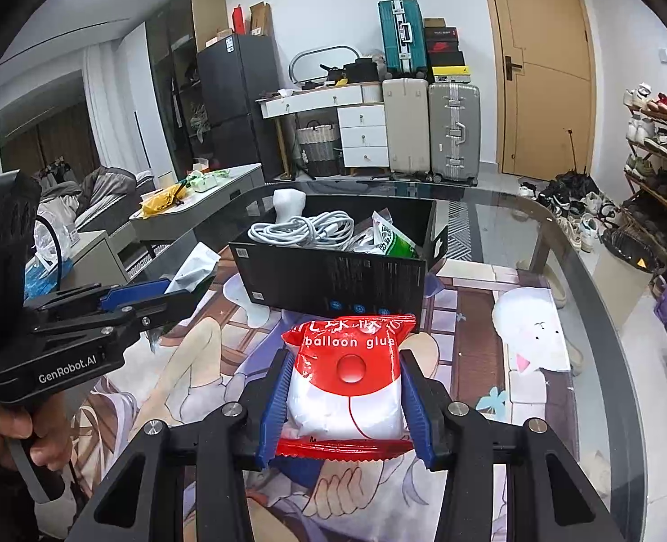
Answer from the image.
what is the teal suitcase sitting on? the teal suitcase is on top of a grey suitcase.
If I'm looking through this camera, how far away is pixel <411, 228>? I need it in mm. Looks like 291 millimetres.
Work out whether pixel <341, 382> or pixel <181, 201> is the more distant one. It's pixel <181, 201>.
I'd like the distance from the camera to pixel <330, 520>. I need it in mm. 111 millimetres.
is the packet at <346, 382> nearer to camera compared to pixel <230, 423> no
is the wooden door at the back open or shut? shut
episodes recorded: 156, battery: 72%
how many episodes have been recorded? 156 episodes have been recorded.
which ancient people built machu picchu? machu picchu was built by the inca.
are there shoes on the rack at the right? yes, there are several pairs of shoes on the rack.
